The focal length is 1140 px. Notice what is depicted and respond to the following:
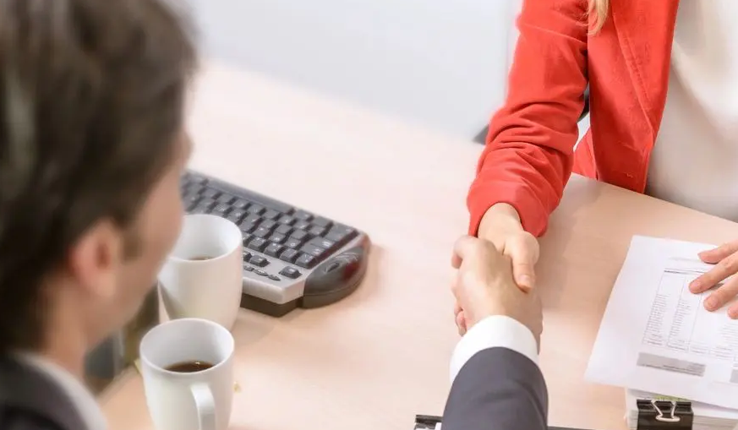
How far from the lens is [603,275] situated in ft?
3.64

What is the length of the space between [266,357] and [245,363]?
2cm

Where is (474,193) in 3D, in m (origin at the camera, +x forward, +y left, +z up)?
(1.18, -0.11, 0.02)

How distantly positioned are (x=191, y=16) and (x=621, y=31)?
2.52 feet

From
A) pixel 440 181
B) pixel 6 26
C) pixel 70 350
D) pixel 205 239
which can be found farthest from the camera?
pixel 440 181

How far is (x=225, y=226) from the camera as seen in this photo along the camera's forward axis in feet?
3.42

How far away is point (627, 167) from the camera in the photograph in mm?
1351

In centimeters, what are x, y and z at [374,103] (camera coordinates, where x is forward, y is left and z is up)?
(270, -1, 26)

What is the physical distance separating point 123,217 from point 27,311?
7cm

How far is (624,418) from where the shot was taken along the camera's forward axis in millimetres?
942

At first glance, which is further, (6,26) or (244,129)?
(244,129)

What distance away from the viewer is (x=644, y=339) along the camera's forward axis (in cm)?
101

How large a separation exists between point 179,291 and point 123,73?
1.49ft

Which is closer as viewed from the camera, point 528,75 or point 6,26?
point 6,26

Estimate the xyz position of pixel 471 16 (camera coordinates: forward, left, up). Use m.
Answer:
(2.40, -0.22, 0.42)

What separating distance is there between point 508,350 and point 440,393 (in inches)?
4.9

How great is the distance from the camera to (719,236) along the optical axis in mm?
1154

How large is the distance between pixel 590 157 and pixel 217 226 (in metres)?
0.58

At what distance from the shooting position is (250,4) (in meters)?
2.75

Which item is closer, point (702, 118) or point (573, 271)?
point (573, 271)

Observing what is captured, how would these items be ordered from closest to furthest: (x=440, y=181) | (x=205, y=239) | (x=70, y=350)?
(x=70, y=350) → (x=205, y=239) → (x=440, y=181)

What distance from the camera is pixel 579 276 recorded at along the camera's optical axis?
3.64ft

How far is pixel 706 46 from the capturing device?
1.30 meters
